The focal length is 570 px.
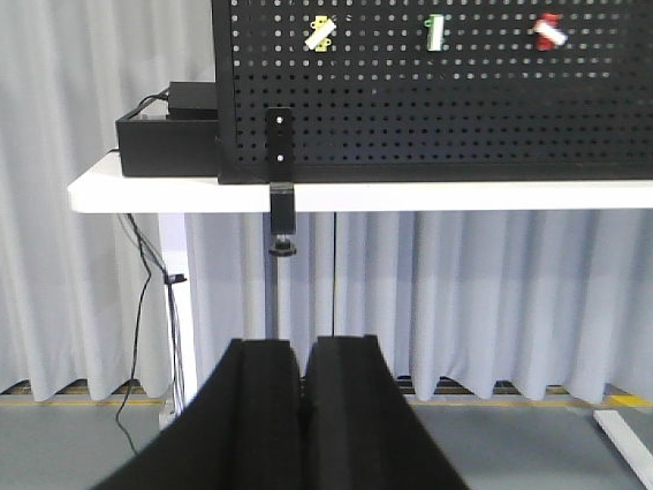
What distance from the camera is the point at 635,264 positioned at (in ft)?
5.095

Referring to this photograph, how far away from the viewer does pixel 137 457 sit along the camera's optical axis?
7.4 centimetres

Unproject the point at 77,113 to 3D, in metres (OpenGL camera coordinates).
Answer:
(-0.607, 0.321, -1.359)

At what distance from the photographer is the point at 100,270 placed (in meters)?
1.500

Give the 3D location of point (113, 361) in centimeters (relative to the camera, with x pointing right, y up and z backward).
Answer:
(-60.4, -33.0, -159.8)

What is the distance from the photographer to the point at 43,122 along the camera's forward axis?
135.5 centimetres

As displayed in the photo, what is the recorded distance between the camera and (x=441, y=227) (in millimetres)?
1462

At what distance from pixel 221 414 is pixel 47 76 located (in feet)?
4.666

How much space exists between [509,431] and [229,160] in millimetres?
1219

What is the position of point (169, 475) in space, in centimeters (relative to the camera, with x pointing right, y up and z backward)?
(-2.0, -2.9, -7.1)

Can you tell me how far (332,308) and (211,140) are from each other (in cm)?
87.2

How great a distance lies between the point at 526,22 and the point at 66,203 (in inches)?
45.45

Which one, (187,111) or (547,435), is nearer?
(187,111)

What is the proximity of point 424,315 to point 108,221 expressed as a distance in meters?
0.875

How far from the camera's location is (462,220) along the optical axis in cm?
149.3

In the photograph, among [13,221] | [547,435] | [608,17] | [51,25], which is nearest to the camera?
[608,17]

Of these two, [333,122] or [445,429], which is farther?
[445,429]

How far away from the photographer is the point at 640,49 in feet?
2.224

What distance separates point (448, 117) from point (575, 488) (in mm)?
1101

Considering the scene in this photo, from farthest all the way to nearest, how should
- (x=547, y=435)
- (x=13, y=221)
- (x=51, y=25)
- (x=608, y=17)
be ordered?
(x=547, y=435) → (x=13, y=221) → (x=51, y=25) → (x=608, y=17)

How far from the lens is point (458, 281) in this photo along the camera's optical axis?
1568 mm

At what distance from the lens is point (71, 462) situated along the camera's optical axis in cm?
140.4

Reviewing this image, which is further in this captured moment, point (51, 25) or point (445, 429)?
point (445, 429)
